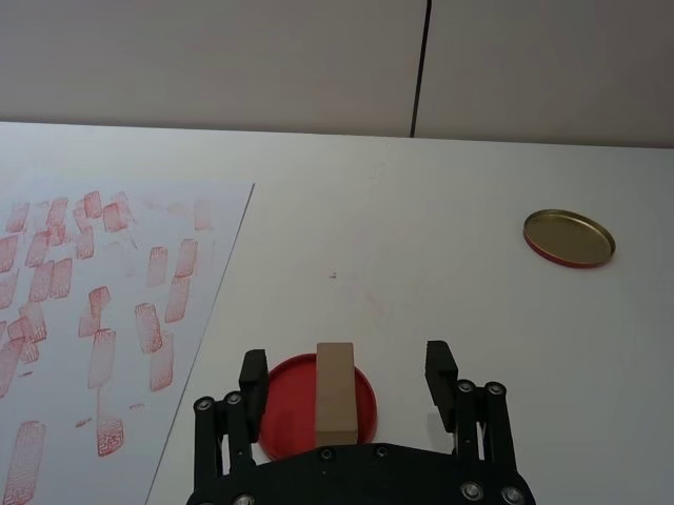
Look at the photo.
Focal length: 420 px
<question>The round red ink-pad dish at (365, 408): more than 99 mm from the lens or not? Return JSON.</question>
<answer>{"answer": true}</answer>
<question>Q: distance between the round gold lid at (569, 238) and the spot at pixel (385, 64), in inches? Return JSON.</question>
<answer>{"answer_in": 9.3}</answer>
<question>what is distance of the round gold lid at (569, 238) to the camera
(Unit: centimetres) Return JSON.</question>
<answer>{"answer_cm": 33.2}</answer>
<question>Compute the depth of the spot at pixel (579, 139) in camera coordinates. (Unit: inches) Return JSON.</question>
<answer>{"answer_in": 17.6}</answer>
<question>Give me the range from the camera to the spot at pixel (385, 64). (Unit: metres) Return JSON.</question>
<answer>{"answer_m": 0.409}</answer>
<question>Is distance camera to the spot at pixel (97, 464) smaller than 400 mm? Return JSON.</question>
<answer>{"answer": true}</answer>
